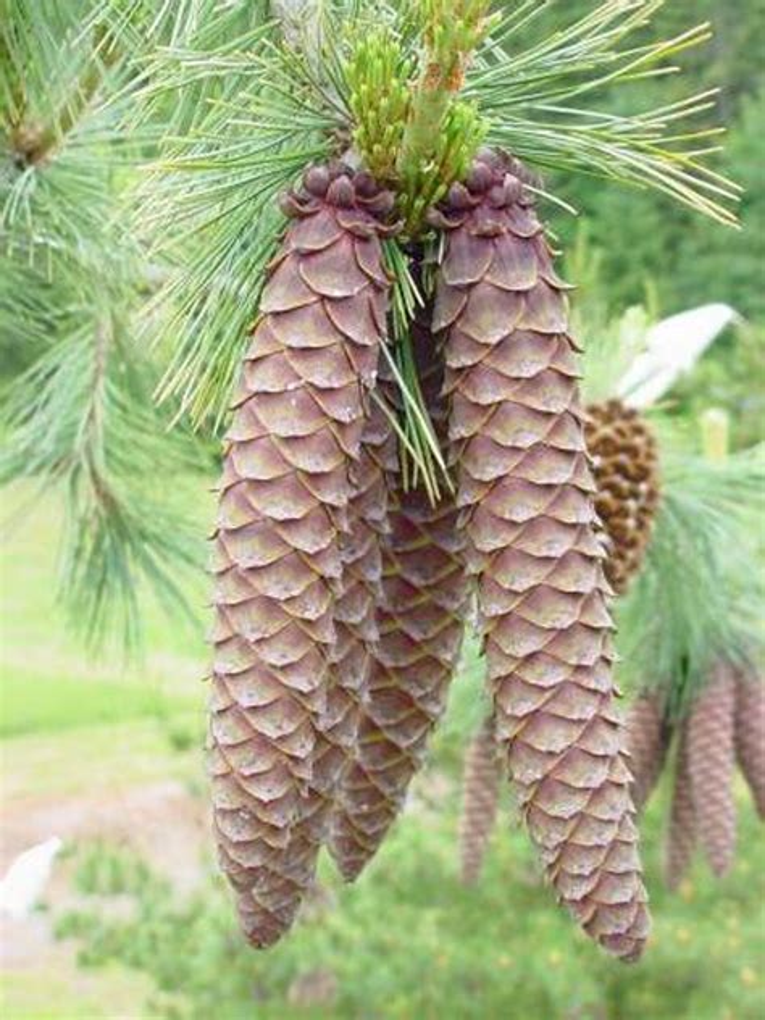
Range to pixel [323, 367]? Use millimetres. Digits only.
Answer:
726
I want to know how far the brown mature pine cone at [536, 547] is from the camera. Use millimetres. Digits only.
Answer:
730
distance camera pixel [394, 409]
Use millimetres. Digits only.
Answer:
799
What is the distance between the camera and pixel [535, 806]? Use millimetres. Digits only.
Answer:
721
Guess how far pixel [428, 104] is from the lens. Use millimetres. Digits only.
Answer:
732
